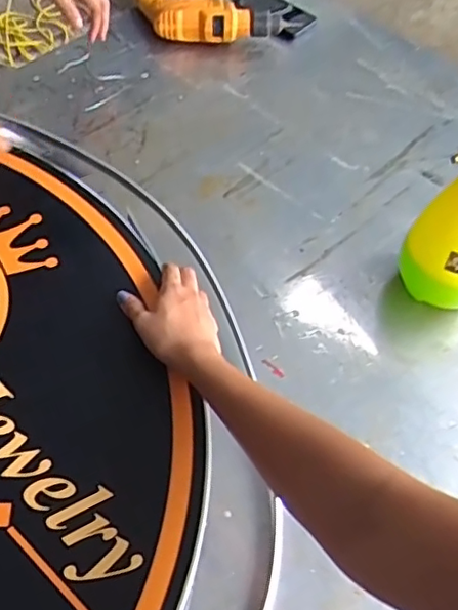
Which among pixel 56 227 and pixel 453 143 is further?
pixel 453 143

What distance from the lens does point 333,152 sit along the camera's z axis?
3.717ft

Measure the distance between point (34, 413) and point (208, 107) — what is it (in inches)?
31.00

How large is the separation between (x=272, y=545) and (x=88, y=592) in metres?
0.244

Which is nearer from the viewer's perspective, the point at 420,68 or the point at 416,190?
the point at 416,190

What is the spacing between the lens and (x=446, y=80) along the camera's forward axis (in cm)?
132.1

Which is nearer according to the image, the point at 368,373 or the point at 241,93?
the point at 368,373

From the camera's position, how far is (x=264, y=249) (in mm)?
972

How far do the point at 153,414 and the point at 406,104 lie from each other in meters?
0.897

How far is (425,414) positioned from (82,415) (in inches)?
17.64

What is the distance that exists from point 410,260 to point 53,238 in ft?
1.590

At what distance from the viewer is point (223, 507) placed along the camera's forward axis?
0.677m

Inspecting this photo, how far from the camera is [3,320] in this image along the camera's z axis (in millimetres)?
625

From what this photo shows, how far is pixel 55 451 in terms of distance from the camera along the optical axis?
540mm

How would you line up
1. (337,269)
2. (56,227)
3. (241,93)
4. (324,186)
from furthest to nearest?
(241,93) → (324,186) → (337,269) → (56,227)

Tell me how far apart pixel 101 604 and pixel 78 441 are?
0.486 feet

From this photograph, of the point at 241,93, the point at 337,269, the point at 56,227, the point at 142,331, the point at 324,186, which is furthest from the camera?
the point at 241,93

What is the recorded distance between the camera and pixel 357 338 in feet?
2.776

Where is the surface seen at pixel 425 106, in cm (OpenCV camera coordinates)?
(37.5, -37.4, 123.0)

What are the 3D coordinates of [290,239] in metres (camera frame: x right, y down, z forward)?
(0.096, -0.099, 0.976)

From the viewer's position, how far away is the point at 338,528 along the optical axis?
384mm

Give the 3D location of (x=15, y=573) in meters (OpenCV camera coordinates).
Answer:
(-0.175, 0.220, 0.475)

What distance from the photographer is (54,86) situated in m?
1.136
